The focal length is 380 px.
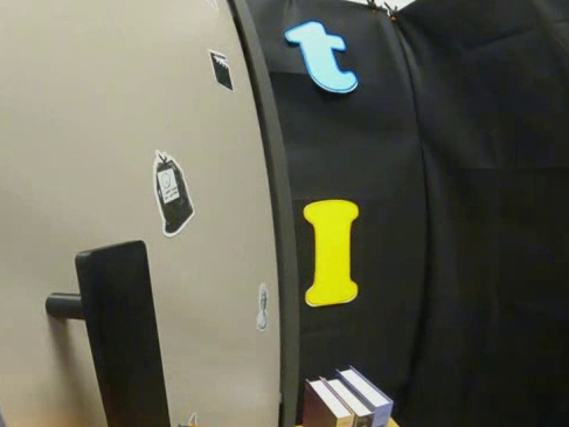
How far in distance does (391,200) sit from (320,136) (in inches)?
10.10

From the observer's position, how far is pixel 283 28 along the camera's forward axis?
953 millimetres

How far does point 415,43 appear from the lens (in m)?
1.03

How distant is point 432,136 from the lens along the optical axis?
3.346 feet

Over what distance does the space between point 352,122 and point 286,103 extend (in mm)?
176

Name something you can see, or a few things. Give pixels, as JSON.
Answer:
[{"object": "big flat cabinet door", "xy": [96, 183]}]

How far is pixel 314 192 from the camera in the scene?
3.077 feet

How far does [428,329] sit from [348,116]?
0.67 metres

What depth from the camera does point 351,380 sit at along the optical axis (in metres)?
0.54

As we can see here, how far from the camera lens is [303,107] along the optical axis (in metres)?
0.94

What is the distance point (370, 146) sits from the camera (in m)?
0.97

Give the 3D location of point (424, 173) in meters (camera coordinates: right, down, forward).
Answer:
(0.399, -0.134, 1.018)

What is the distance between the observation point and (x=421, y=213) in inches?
39.45

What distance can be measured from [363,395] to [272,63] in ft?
2.86

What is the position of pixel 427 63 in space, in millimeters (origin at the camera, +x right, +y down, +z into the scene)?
(468, -513, 1017)
